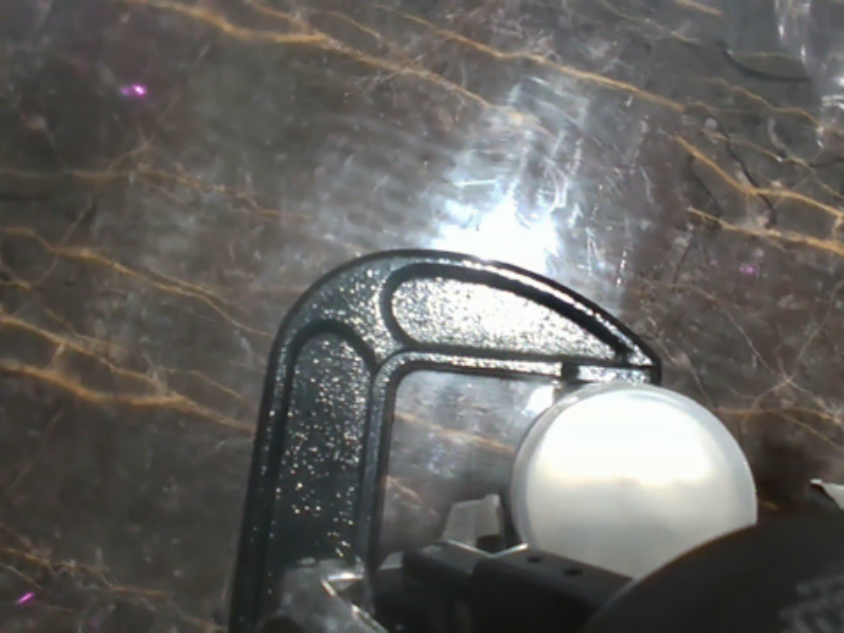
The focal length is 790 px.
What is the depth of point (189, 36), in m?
0.304
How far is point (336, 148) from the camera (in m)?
0.304
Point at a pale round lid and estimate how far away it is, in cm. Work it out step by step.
Position in the image: (630, 480)
Edges: (518, 527), (725, 427)
Size in the image = sqrt((725 - 518)^2 + (527 - 427)^2) = 230 px
True size ≈ 6.2 cm
Distance = focal length * true size / size in the image = 790 * 6.2 / 230 = 21.3 cm
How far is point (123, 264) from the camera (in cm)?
29.7
